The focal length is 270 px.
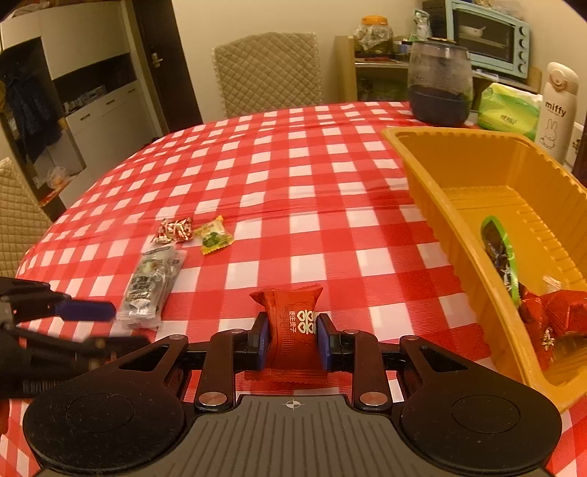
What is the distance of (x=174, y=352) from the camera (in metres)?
0.08

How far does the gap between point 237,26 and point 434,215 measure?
4.312ft

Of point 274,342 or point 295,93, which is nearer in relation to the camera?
point 274,342

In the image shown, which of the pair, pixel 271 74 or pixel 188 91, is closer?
pixel 271 74

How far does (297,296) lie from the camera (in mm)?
143

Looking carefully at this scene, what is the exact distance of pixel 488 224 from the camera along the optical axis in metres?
0.18

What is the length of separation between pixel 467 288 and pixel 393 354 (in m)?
0.13

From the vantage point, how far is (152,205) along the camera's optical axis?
0.34 meters

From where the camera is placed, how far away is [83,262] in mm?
274

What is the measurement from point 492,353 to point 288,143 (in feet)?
1.23

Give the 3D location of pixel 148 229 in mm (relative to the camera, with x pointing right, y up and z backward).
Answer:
(-171, 29, -294)

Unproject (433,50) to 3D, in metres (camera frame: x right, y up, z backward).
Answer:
(0.236, 0.341, -0.320)

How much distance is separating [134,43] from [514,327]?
3.40m

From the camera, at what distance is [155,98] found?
96.58 inches

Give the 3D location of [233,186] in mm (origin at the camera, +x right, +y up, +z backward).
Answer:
(-74, 83, -331)

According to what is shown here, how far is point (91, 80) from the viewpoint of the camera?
166.0cm

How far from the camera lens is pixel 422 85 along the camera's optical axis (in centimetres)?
37.0

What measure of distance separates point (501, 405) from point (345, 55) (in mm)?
1103

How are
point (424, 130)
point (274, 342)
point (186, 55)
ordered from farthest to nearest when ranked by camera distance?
point (186, 55), point (424, 130), point (274, 342)

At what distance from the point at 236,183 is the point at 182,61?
114.76 inches

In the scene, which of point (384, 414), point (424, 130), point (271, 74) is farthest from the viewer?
point (271, 74)

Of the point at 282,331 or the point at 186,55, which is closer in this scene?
the point at 282,331

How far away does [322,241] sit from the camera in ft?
0.79
